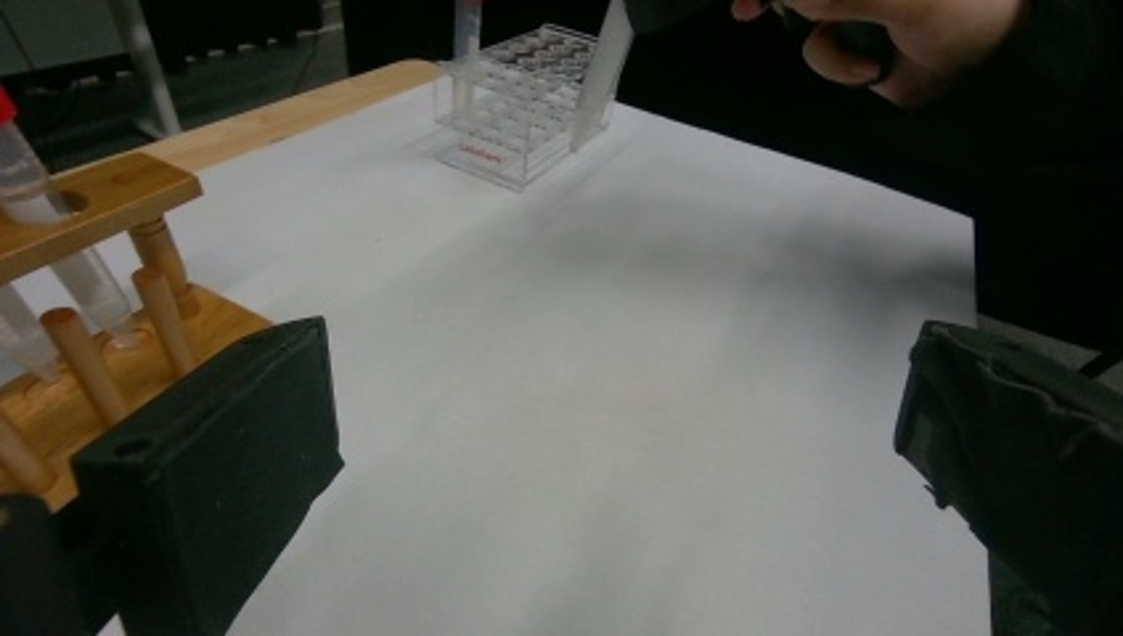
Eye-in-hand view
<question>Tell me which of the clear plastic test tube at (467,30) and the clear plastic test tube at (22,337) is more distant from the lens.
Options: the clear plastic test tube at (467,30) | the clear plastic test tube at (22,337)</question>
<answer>the clear plastic test tube at (467,30)</answer>
